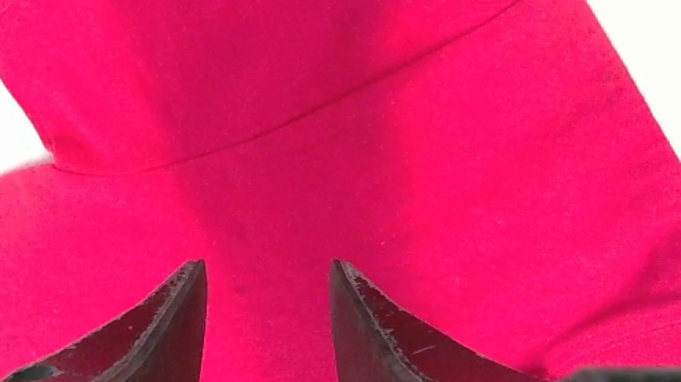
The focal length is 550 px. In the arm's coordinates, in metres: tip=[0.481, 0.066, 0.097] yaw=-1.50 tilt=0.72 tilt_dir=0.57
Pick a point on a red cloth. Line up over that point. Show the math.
Red cloth: at (306, 83)
Spot straight below the gripper: (345, 197)
Gap right in the image ≈ -0.017 m
Gap up in the image ≈ 0.044 m
Image right, in the arm's axes = (cos(yaw), sin(yaw)) = (cos(-1.50), sin(-1.50)) = (0.071, -0.997)
Image up, in the arm's axes = (-sin(yaw), cos(yaw)) = (0.997, 0.071)
Move = gap right · image right + gap up · image up = -0.017 · (0.071, -0.997) + 0.044 · (0.997, 0.071) = (0.043, 0.020) m
New position = tip + move = (0.481, 0.066) + (0.043, 0.020) = (0.524, 0.086) m
Distance to move = √(0.043² + 0.020²) = 0.047 m
Lined up before moving (within 0.02 m)? 0.047 ≥ 0.02, so no
